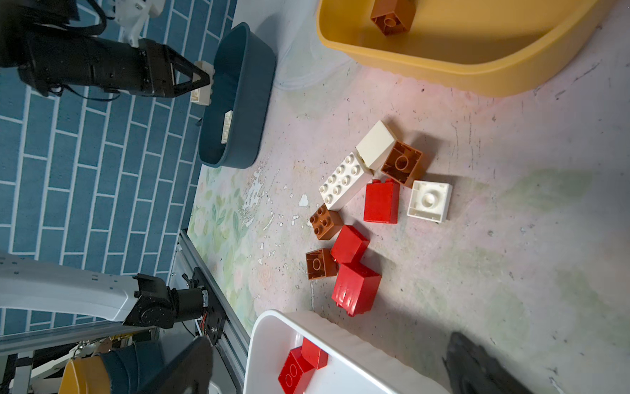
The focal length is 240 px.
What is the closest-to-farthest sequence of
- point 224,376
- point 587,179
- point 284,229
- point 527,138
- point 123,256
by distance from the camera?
1. point 587,179
2. point 527,138
3. point 284,229
4. point 224,376
5. point 123,256

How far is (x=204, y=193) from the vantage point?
66.7cm

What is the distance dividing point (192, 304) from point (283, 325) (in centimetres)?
30.5

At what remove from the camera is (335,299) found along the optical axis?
24.7 centimetres

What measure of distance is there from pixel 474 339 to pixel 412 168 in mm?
141

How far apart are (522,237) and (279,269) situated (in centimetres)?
30.4

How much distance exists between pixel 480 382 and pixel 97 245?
86.5 centimetres

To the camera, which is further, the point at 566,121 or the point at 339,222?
the point at 339,222

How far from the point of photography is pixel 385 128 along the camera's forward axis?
0.25 m

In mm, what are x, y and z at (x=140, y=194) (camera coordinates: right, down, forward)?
(-486, -5, 683)

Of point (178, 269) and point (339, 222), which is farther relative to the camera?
point (178, 269)

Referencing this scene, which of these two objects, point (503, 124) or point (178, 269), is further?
point (178, 269)

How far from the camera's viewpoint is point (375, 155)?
26.0 cm

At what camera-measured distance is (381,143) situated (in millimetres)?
256

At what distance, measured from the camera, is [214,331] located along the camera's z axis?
1.587ft

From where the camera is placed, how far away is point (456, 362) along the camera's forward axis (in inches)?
3.24

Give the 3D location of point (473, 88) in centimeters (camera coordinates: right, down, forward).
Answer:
(12.1, -7.7, 18.2)

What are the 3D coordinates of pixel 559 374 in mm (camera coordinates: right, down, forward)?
(159, 108, 147)

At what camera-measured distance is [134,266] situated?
2.376 ft

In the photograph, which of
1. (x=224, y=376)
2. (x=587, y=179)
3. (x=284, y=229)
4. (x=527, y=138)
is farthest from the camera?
(x=224, y=376)

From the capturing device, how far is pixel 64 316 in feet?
2.13

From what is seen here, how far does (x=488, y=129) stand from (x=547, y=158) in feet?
0.15

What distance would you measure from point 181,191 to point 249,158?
400mm
